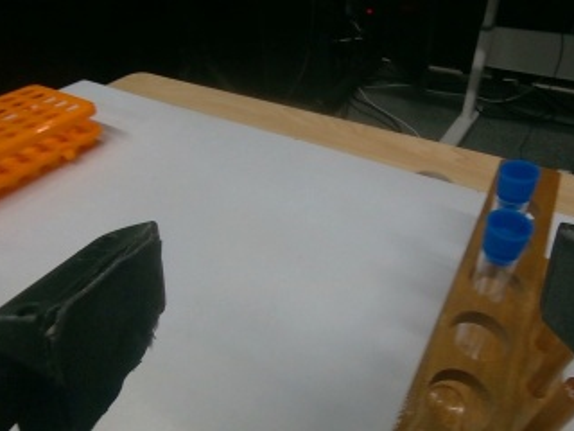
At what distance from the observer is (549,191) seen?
211mm

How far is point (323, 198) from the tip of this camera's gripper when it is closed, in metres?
0.247

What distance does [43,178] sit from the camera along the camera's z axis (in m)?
0.422

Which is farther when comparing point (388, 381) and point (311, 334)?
point (311, 334)

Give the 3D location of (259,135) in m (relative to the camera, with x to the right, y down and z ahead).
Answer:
(-0.031, -0.092, 0.452)

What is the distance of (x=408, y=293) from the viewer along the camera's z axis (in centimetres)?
27.1

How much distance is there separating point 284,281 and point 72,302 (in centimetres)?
23.8

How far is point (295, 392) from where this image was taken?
0.745 ft

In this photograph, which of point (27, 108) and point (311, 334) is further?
point (27, 108)

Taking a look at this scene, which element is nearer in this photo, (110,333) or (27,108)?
(110,333)

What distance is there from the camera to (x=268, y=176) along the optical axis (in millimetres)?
391

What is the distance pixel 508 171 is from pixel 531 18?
174.6 cm

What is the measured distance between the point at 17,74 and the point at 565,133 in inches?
74.60

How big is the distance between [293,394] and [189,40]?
1623mm

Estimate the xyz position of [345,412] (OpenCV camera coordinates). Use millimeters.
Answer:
(33, 110, 215)

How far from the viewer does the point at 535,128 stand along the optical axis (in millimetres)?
1559

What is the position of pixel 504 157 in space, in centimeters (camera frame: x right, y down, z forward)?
(83.1, -22.2, 142.9)

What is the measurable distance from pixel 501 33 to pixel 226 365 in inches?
63.51

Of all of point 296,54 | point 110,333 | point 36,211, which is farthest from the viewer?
point 296,54

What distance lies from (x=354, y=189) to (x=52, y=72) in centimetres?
112.7

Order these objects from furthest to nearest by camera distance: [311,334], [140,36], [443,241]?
[140,36] → [443,241] → [311,334]

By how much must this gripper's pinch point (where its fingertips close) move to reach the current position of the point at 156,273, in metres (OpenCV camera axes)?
(-0.041, 0.005, -0.033)

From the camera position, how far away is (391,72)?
205.7 cm

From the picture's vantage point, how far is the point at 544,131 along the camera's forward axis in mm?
1531

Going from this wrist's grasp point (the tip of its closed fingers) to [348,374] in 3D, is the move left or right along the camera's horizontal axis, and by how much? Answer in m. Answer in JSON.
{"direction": "right", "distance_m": 0.021}

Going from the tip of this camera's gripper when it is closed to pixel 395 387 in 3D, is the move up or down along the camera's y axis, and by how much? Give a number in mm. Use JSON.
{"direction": "down", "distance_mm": 93}

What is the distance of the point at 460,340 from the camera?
5.87 inches
